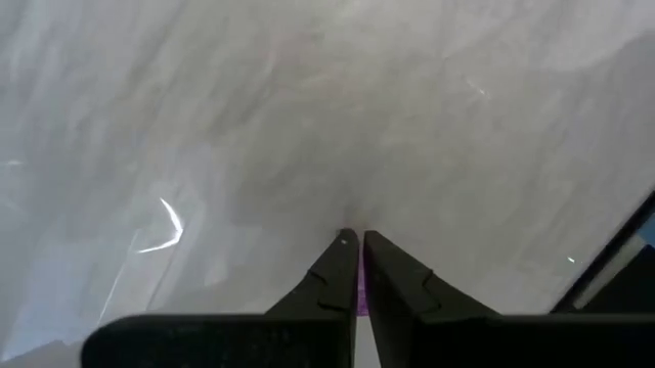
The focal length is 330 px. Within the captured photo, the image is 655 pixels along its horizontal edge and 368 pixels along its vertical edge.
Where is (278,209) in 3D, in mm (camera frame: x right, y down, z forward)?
(-16, 7, 100)

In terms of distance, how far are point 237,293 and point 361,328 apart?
52 mm

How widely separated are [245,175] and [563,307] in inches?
6.51

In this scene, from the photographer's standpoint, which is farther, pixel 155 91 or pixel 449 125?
pixel 449 125

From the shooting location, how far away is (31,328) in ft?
0.311

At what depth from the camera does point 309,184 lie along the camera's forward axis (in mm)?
100

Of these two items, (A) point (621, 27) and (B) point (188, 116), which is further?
(A) point (621, 27)

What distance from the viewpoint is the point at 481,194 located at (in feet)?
0.395

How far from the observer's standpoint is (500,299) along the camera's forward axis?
0.151 meters

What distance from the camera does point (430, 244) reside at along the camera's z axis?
4.89 inches

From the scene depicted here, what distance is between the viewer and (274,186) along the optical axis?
0.097 meters

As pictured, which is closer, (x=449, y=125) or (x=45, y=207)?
(x=45, y=207)

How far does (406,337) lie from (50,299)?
0.098 m

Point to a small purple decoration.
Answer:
(359,294)

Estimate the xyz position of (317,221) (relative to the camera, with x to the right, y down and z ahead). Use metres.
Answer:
(-0.004, 0.011, 0.106)

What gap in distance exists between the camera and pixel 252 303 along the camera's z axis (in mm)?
113

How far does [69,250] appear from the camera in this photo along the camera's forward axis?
0.290 ft

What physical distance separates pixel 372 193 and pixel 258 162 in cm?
3.8
